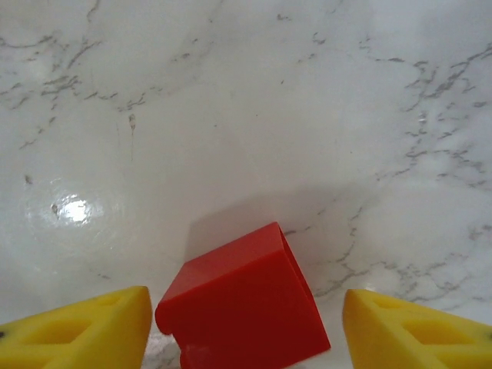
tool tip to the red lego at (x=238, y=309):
0.5 inches.
